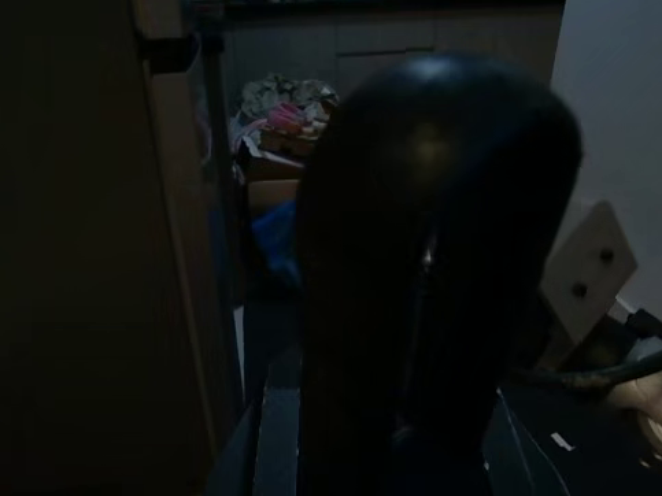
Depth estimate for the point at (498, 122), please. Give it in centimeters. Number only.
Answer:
6.8
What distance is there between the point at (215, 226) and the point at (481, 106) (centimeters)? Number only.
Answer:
92.3
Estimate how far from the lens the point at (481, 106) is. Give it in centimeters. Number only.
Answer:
6.8
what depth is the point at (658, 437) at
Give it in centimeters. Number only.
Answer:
29.9
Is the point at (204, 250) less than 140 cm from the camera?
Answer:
yes
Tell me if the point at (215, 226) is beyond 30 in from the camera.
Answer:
yes
